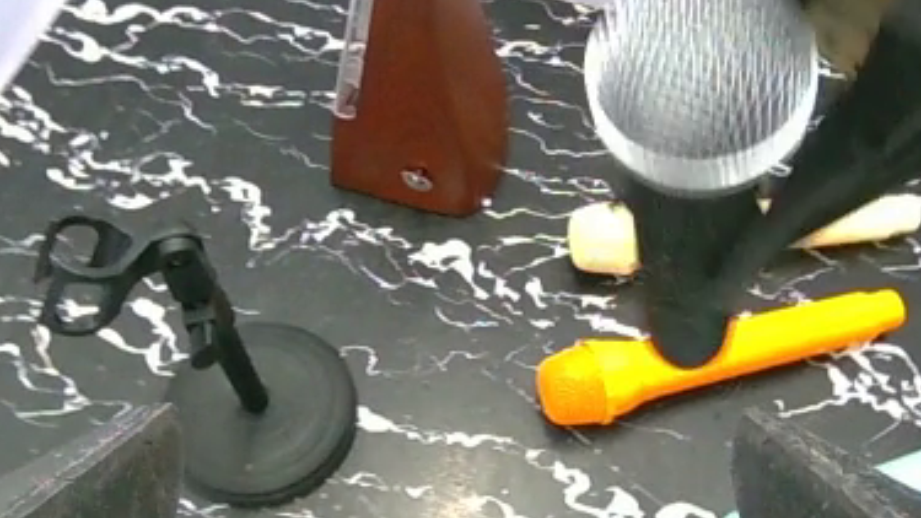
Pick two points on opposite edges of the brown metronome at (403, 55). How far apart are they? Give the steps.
Real size ≈ 10.0 cm
Edge pixels: (342, 55), (497, 55)
Size in pixels = 497 - 342 = 155 px
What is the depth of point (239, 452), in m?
0.547
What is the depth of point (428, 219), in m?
0.652
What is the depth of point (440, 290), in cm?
62.4
